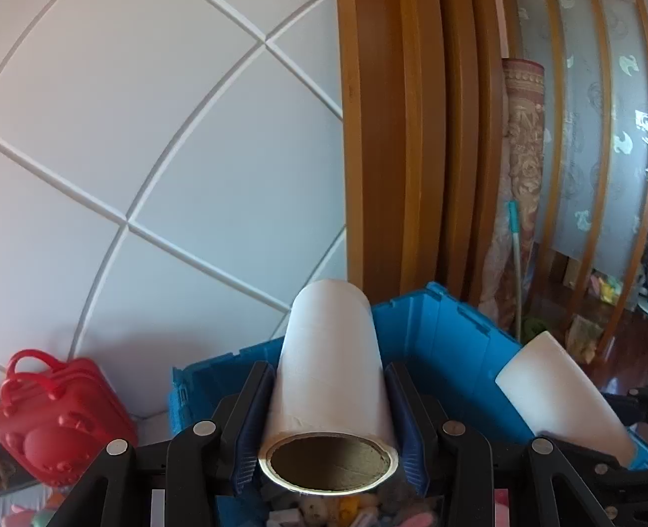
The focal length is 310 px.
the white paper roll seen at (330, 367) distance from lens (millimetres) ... 99
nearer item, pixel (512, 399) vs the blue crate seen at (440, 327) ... pixel (512, 399)
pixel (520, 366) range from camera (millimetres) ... 133
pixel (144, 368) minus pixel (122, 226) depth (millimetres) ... 96
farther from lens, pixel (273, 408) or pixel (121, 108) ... pixel (121, 108)
